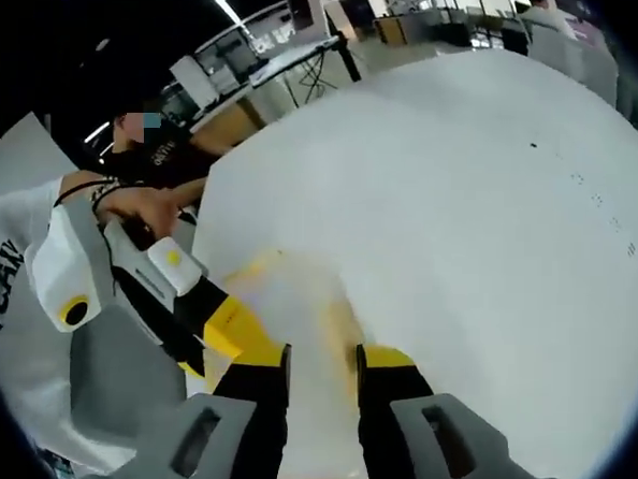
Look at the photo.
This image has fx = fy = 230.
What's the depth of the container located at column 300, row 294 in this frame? 232 mm
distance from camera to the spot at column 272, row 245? 292 mm
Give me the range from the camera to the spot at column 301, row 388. 175 mm
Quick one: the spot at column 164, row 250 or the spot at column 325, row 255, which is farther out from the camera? the spot at column 325, row 255
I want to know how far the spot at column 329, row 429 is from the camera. 143 mm
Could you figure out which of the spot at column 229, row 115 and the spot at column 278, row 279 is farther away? the spot at column 229, row 115
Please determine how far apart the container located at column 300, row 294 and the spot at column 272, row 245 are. 88 mm
